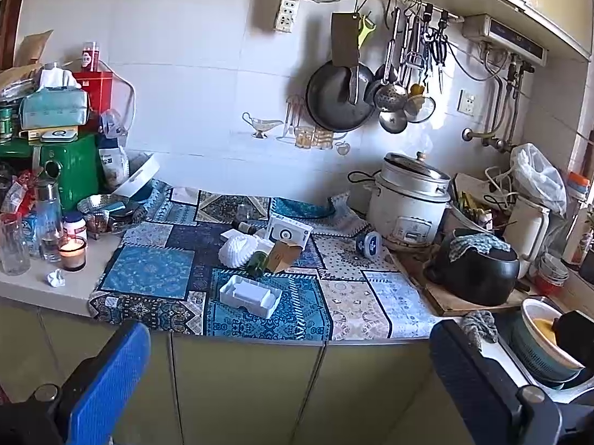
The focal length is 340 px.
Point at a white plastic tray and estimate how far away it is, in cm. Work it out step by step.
Position in the image: (249, 295)
Opposite edges: (221, 286), (277, 306)
Size in the image = √((277 − 221)² + (306 − 286)²) = 59 px
Actual size ≈ 12.4 cm
Distance = focal length × actual size / size in the image = 340 × 12.4 / 59 = 71.5 cm
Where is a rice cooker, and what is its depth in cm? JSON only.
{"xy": [409, 201], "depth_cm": 93.2}
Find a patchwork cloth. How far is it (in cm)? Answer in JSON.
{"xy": [159, 269], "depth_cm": 73.0}
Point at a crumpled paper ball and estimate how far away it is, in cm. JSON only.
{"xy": [55, 277], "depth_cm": 58.2}
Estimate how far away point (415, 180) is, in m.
0.911
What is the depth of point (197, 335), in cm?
66.4
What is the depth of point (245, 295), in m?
0.657
